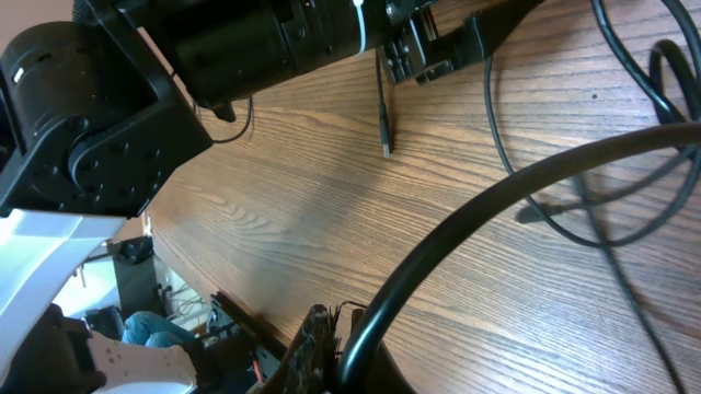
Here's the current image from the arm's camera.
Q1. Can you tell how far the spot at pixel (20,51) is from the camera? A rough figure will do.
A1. 16 cm.

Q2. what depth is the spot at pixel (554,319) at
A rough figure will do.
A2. Its depth is about 26 cm.

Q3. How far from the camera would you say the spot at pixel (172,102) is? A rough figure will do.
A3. Roughly 15 cm from the viewpoint.

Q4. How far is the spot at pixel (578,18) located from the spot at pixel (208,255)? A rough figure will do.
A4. Around 69 cm.

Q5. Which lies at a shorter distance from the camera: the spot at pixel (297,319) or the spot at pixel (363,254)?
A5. The spot at pixel (363,254) is closer to the camera.

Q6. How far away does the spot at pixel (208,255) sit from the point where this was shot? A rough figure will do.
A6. About 72 cm from the camera.

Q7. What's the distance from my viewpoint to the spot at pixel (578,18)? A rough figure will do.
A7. Roughly 22 cm.

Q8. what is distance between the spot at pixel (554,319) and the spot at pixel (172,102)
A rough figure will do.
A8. roughly 29 cm

